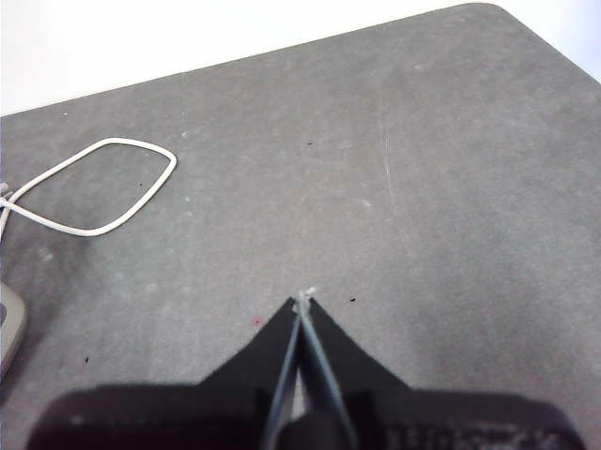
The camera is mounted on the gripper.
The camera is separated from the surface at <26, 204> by 0.55 meters.
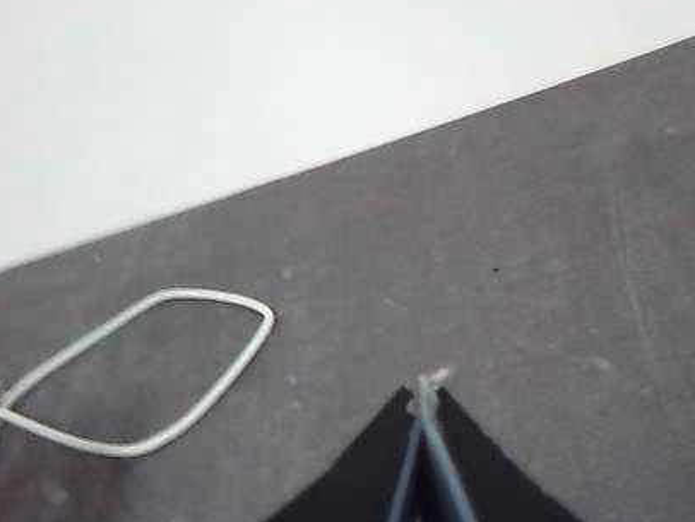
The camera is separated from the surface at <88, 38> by 0.74 meters.
